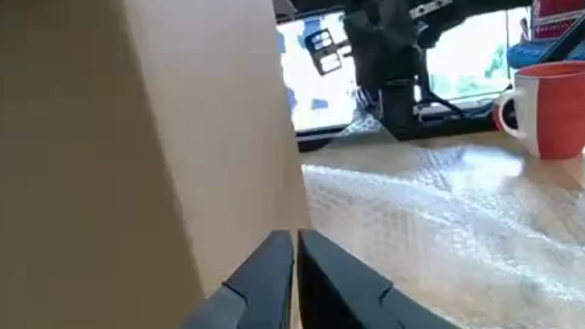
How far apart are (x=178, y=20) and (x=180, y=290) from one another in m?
0.12

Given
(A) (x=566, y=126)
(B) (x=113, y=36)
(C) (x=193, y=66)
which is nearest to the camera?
(B) (x=113, y=36)

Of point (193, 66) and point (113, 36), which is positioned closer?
point (113, 36)

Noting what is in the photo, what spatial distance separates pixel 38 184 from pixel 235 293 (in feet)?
0.52

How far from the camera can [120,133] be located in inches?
7.14

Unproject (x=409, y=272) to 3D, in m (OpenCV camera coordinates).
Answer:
(0.100, 0.094, 0.398)

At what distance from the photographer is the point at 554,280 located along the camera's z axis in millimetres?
359

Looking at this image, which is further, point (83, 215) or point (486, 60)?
point (486, 60)

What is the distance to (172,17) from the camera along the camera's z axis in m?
0.20

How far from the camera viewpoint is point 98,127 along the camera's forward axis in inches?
7.12

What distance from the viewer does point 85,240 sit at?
20.0cm

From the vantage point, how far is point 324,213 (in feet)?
1.75

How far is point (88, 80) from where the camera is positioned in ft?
0.57

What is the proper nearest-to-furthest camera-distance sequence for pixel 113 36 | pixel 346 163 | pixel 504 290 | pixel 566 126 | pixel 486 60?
pixel 113 36, pixel 504 290, pixel 566 126, pixel 346 163, pixel 486 60

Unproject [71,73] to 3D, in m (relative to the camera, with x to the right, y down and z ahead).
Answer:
(-0.088, -0.037, 0.174)

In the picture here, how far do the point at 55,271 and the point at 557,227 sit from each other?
415 mm

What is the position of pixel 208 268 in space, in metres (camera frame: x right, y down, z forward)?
(-0.041, 0.050, 0.214)

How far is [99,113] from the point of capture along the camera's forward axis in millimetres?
179

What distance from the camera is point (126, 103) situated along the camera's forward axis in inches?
6.97

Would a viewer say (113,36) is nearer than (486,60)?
Yes

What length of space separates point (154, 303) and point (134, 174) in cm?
6.5

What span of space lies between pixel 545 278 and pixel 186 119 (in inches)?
12.18

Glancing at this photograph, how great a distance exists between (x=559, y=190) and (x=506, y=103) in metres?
0.16
